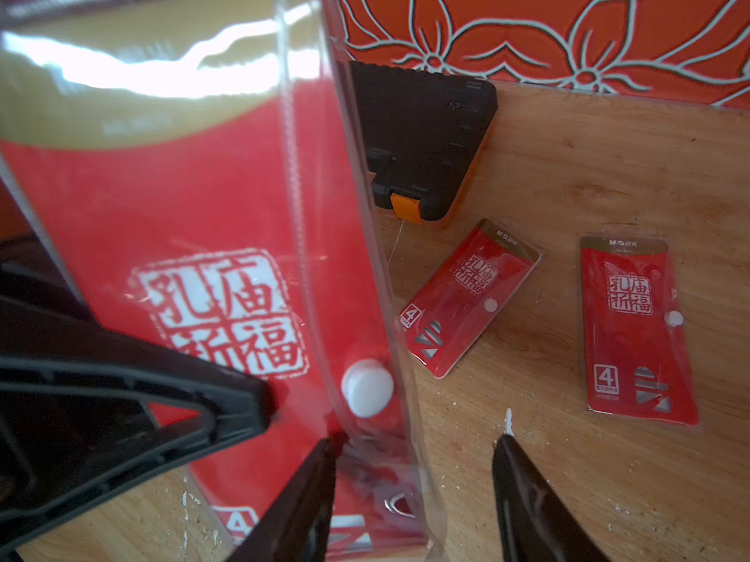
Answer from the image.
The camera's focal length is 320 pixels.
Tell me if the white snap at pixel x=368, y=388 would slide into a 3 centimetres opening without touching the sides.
yep
